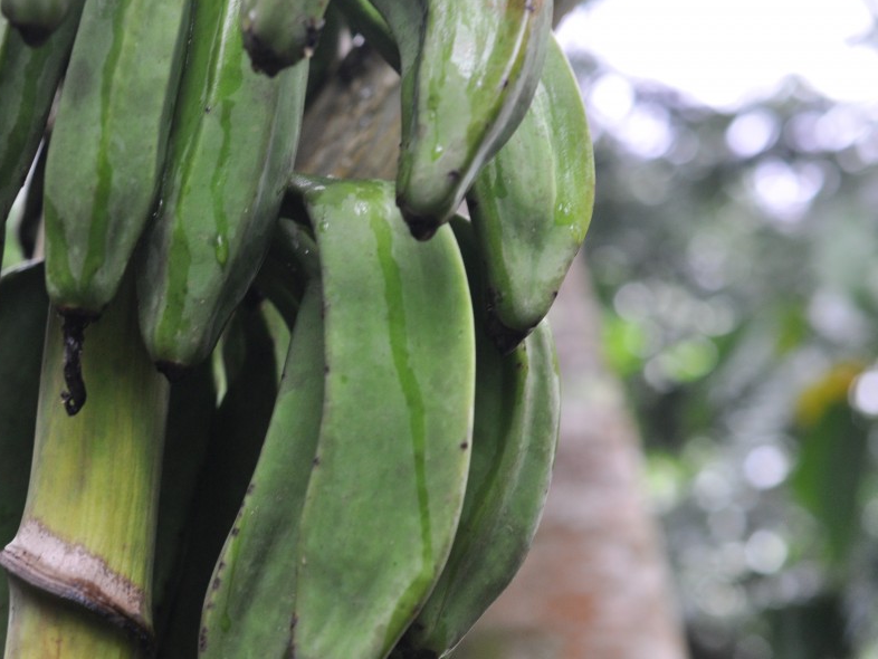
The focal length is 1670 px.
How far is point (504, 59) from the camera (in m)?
0.507
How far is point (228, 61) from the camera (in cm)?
54.5
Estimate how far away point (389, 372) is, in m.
0.522
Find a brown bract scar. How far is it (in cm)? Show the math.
Pixel: (76, 578)
Endpoints: (12, 538), (153, 628)
Size in the image = √((153 − 12)² + (628 − 538)²) = 167 px
True size ≈ 5.4 cm
Distance = focal length × true size ÷ size in the image = 1670 × 5.4 ÷ 167 = 54.0 cm
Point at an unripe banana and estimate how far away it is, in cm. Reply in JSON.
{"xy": [216, 174], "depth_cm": 53.4}
